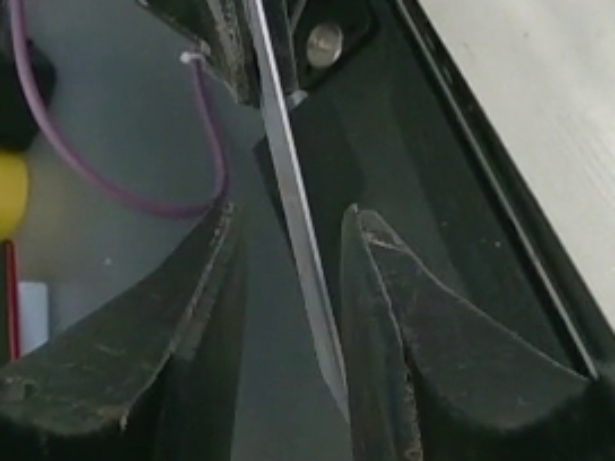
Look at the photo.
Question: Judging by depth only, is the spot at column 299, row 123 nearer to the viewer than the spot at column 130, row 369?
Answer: No.

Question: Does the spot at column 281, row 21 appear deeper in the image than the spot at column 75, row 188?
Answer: No.

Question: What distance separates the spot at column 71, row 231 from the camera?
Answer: 0.735 meters.

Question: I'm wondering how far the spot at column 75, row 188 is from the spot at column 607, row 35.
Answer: 0.467 meters.

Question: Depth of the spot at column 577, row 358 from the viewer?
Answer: 0.419 meters.

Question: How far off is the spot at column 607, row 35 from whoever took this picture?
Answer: 0.418 meters.

